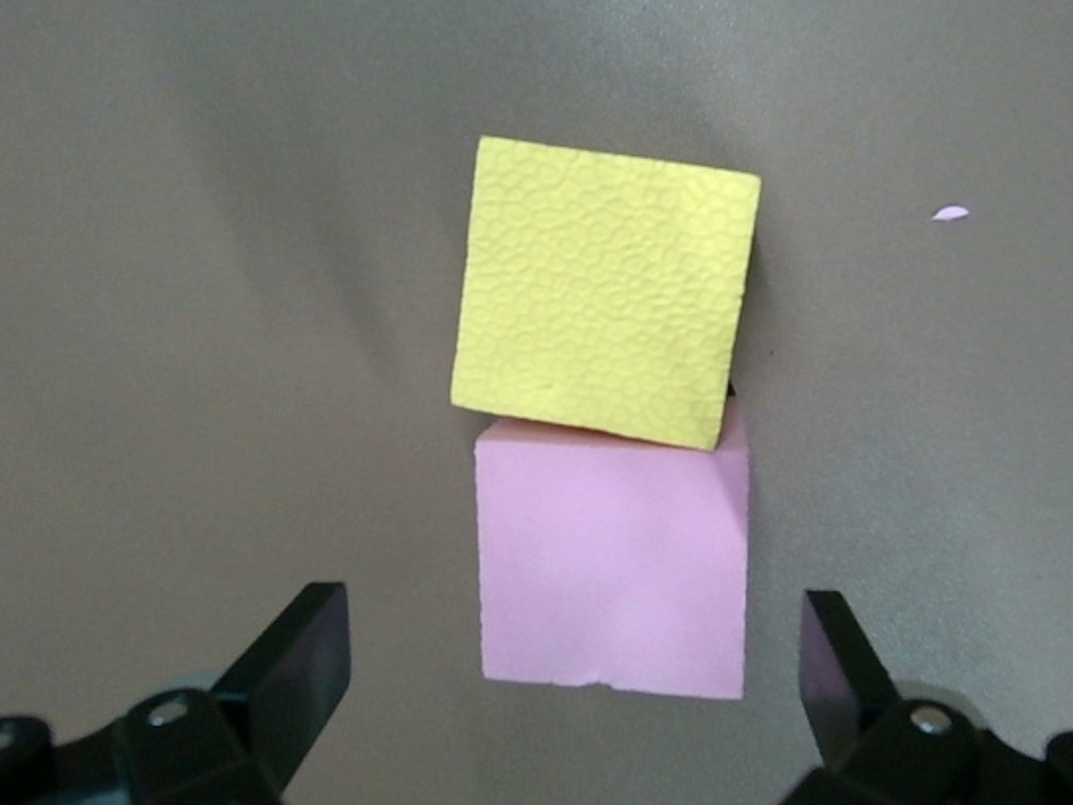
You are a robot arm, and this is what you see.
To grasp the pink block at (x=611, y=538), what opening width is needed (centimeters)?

Approximately 6.2 centimeters.

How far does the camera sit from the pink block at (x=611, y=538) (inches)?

Approximately 6.9 inches.

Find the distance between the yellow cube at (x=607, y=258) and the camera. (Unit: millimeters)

Approximately 165 millimeters.

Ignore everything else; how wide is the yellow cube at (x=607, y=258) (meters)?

Approximately 0.059 meters.

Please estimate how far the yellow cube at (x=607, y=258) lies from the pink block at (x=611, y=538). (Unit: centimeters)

Approximately 6.4 centimeters.

